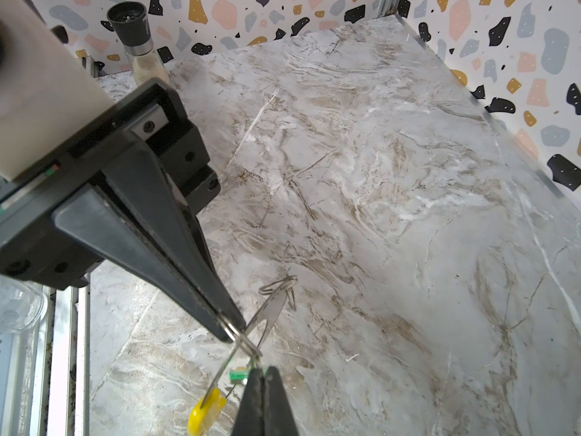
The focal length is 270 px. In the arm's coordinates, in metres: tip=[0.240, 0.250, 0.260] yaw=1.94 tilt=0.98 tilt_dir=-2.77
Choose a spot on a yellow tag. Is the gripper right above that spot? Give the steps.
Yellow tag: pixel (204, 414)
Spot straight below the gripper: (262, 387)
Gap right in the image ≈ -0.027 m
Gap up in the image ≈ -0.011 m
Image right, in the arm's axes = (cos(yaw), sin(yaw)) = (cos(1.94), sin(1.94)) = (-0.361, 0.933)
Image up, in the arm's axes = (-sin(yaw), cos(yaw)) = (-0.933, -0.361)
Move = gap right × image right + gap up × image up = -0.027 × (-0.361, 0.933) + (-0.011) × (-0.933, -0.361) = (0.020, -0.021) m
New position = tip + move = (0.240, 0.250) + (0.020, -0.021) = (0.260, 0.229) m
Distance to move = √(0.020² + (-0.021)²) = 0.029 m
Lined up (within 0.02 m)? 0.029 ≥ 0.02, so no
